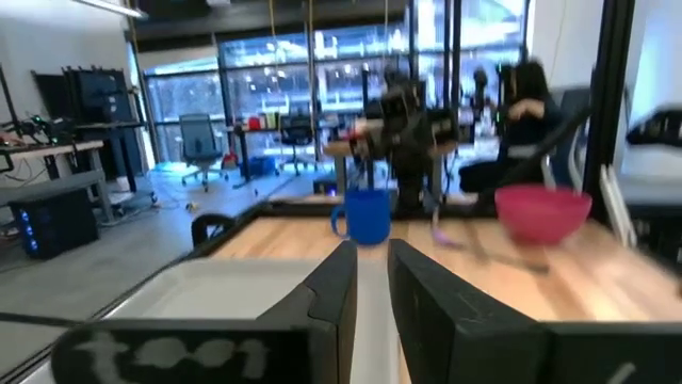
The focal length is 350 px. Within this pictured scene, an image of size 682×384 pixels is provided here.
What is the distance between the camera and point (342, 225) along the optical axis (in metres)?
0.764

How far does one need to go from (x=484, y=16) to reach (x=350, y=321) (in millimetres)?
4742

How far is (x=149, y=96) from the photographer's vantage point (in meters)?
5.464

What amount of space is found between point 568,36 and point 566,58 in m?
0.189

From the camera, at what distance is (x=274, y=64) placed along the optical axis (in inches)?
196.24

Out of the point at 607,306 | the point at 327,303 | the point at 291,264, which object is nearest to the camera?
the point at 327,303

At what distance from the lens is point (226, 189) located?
493.8 centimetres

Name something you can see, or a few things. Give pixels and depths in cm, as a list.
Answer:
- fork (444, 240): 64.9 cm

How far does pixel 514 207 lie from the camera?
596mm

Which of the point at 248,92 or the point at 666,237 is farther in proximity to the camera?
the point at 248,92

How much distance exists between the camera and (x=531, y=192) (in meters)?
0.697

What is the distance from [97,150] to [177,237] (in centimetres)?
157.9

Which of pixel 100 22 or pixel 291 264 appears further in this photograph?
pixel 100 22

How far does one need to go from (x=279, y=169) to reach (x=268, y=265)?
15.305 feet

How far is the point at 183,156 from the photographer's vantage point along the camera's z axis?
17.257 feet

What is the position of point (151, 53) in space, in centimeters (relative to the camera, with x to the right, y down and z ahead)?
(-299.9, -221.7, 535.0)

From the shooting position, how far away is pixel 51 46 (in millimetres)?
4417

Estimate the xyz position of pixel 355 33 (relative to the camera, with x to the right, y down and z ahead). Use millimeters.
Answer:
(160, -2177, 4623)
